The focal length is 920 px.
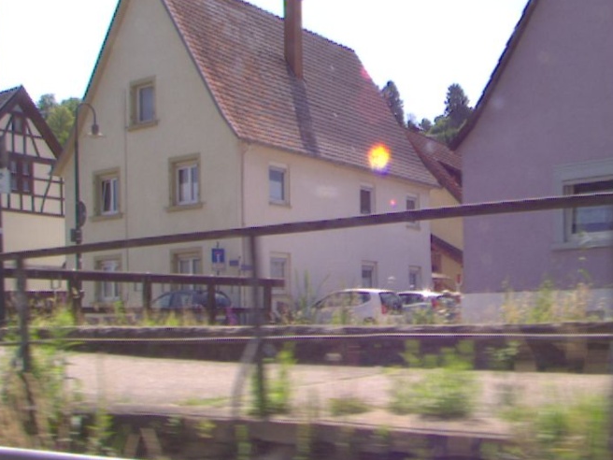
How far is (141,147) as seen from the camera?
3118 cm

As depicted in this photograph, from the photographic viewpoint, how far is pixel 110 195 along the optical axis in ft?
107

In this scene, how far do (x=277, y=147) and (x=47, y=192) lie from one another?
19.7m

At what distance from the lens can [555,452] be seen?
361cm

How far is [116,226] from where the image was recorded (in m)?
31.8

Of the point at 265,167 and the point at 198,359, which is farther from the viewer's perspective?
the point at 265,167

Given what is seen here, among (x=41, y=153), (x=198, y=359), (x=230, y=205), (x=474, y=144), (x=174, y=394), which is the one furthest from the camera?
(x=41, y=153)

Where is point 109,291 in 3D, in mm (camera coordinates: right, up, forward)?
(-6620, -2063, 32310)

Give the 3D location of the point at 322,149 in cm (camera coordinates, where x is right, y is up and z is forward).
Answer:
(64, 258, 3164)

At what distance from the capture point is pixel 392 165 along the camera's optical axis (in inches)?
1391

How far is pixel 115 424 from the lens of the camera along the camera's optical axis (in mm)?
5208

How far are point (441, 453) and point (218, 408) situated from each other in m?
1.70

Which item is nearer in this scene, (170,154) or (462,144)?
(462,144)

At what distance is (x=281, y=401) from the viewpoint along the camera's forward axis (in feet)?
15.9

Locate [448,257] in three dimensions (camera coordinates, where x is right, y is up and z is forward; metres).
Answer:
(6.99, -1.27, 44.59)

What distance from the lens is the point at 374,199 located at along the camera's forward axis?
112 ft

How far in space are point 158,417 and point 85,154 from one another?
95.4 feet

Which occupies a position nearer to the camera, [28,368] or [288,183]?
[28,368]

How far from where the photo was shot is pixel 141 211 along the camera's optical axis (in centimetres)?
3101

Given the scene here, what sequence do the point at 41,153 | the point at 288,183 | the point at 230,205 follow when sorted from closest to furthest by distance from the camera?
the point at 230,205 → the point at 288,183 → the point at 41,153

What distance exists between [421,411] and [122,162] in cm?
2825

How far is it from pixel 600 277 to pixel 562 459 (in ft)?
46.7

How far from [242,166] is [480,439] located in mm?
24878
